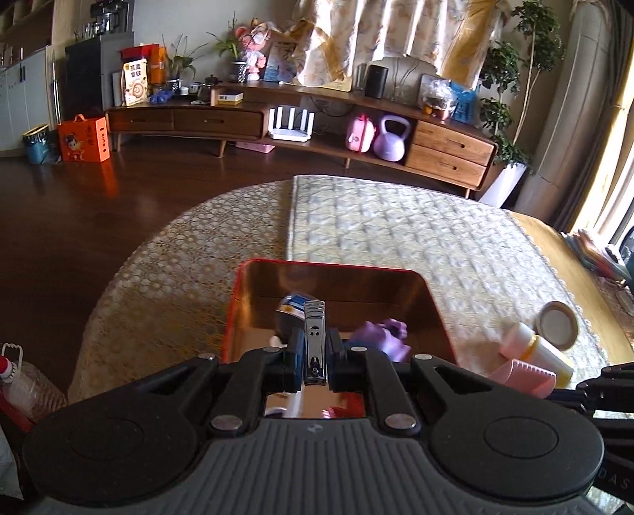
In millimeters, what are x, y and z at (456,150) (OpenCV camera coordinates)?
(812, -647, 1463)

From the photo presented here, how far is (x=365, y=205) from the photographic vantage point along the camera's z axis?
489mm

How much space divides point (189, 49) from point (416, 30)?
1.451 meters

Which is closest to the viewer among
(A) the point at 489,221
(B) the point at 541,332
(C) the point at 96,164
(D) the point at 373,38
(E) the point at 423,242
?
(B) the point at 541,332

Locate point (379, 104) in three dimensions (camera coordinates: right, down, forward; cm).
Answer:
(36.6, -89.7, 147.0)

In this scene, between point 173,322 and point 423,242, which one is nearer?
point 173,322

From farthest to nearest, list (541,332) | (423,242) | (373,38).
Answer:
1. (373,38)
2. (423,242)
3. (541,332)

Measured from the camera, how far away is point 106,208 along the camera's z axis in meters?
1.219

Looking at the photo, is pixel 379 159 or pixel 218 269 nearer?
pixel 218 269

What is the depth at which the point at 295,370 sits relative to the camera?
0.093 metres

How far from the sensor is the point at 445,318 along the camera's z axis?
0.331 m

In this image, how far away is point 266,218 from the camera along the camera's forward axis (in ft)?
1.441

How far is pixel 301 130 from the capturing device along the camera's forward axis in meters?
1.677

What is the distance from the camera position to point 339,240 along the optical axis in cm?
41.5

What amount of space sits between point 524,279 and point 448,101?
141.6cm

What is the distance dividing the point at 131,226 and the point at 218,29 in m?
1.367

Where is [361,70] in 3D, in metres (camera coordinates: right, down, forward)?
(0.284, -1.161, 1.492)

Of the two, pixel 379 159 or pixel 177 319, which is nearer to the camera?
pixel 177 319

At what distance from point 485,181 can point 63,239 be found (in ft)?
7.708

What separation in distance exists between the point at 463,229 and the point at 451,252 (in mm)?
96

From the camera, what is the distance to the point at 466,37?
1.193 metres

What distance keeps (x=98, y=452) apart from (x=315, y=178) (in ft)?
1.747

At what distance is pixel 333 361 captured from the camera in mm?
99
